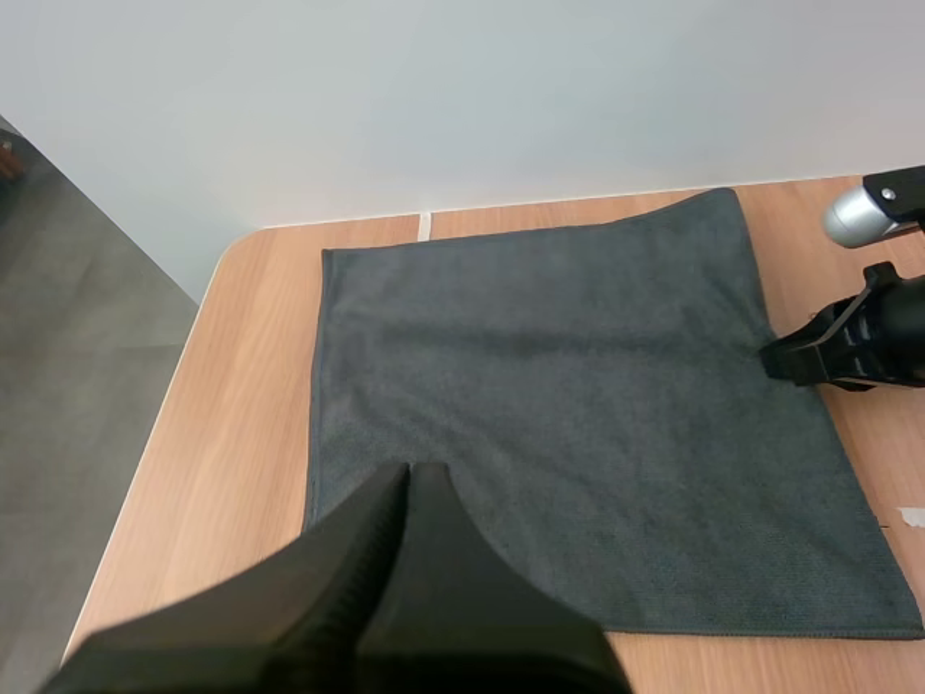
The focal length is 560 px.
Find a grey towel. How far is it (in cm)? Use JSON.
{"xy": [672, 490], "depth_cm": 36.9}
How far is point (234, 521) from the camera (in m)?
0.414
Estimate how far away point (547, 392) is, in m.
0.425
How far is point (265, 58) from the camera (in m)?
0.425
